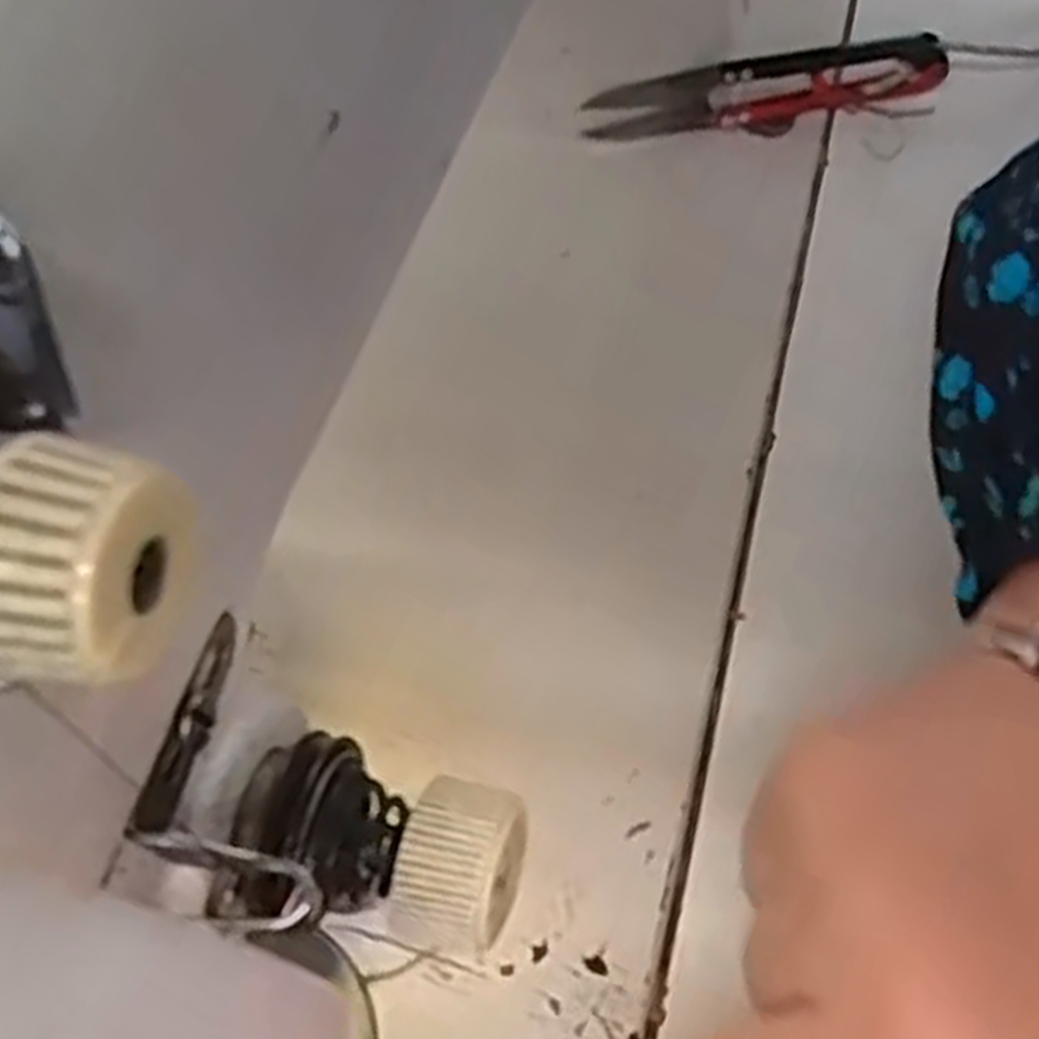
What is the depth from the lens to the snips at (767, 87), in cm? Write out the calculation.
Edge pixels: (584, 129), (948, 73)
Real size across the view ~ 10.8 cm
Size in pixels = sqrt((948 - 584)**2 + (129 - 73)**2) = 368 px
Focal length ~ 1230 px
Depth = focal length * real size / size in pixels = 1230 * 10.8 / 368 = 36.1 cm
